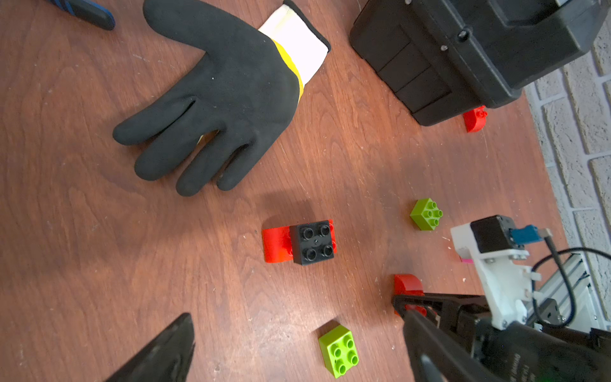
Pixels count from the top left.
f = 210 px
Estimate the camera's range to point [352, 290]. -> That's 0.260m.
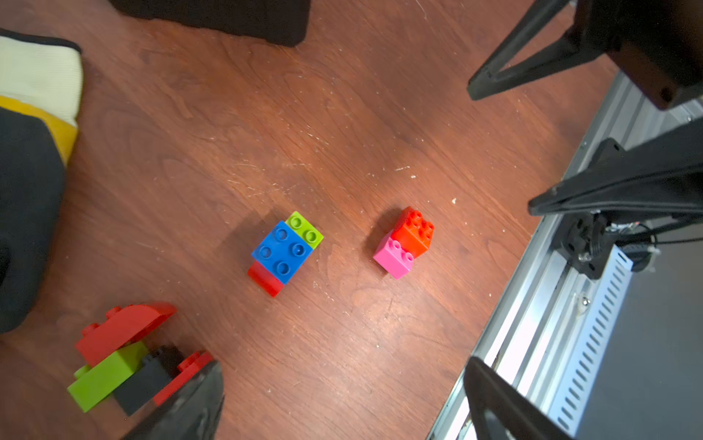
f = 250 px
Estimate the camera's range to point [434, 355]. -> That's 0.250m.
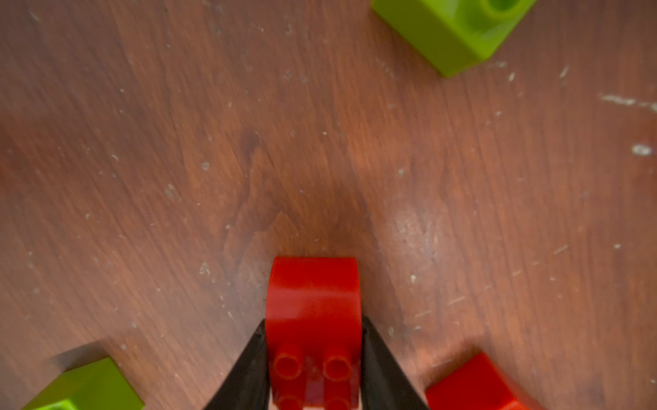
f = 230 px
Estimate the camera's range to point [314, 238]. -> That's 0.091m.
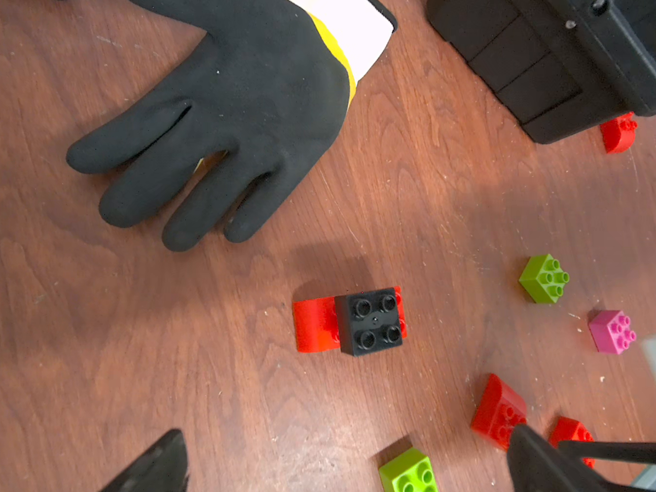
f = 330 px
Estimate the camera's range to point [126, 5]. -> That's 0.217m.
